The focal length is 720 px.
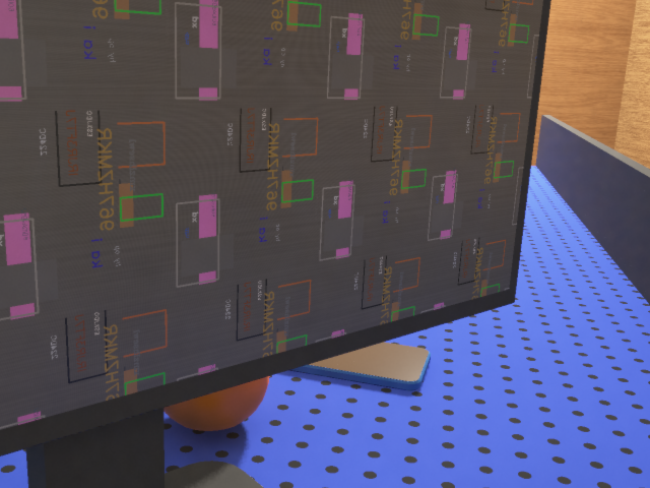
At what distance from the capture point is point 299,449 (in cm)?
48.7

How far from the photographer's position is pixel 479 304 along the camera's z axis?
457 millimetres

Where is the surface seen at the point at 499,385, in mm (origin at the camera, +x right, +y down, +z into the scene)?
(145, 118, 600)

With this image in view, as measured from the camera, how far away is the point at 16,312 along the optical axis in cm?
26.6

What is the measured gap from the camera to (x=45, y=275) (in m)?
0.269

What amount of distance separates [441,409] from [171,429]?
20.5 centimetres

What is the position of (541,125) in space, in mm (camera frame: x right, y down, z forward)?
(563, -307, 1866)

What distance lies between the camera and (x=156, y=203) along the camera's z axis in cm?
29.3

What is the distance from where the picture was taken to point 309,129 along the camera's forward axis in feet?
1.101

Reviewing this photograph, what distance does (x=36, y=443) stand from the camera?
28.3cm

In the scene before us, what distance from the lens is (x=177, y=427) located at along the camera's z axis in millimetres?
508

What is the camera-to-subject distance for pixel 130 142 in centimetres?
28.0

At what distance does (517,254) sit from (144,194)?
0.892 ft

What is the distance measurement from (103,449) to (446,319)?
21.6cm

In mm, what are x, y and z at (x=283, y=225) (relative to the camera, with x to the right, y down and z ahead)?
(-20, -9, 339)

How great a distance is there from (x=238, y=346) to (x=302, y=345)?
4.0 cm

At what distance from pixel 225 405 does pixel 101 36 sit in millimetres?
280

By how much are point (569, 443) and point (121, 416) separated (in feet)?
1.120
